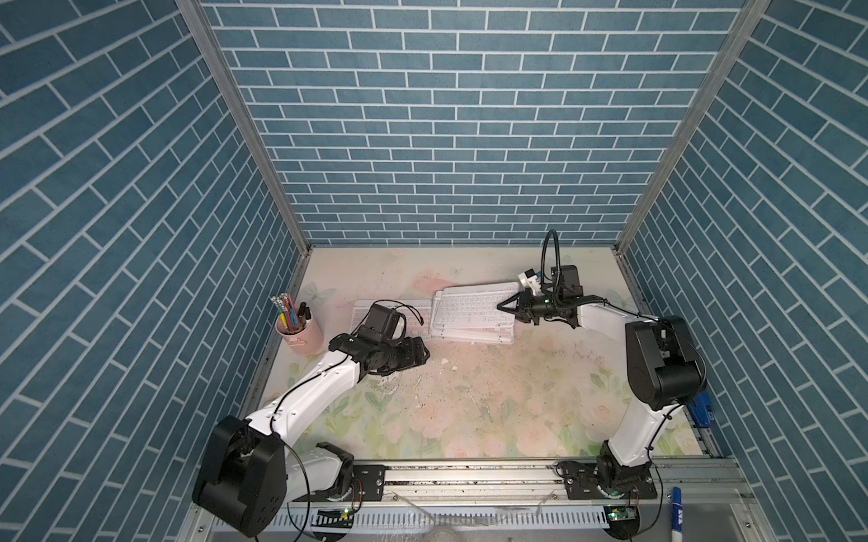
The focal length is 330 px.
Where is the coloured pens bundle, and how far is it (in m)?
(294, 320), 0.889 m
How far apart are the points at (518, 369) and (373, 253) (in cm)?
65.6
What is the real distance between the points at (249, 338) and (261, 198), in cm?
41.5
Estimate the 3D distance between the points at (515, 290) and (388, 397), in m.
0.46
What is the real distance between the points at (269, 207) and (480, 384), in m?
0.85
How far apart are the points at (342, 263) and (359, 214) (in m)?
0.18
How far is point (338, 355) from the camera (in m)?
0.57
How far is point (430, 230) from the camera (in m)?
1.22
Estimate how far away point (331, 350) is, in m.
0.58
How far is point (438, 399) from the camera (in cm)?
87.9
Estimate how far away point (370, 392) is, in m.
0.89
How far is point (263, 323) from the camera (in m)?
1.01
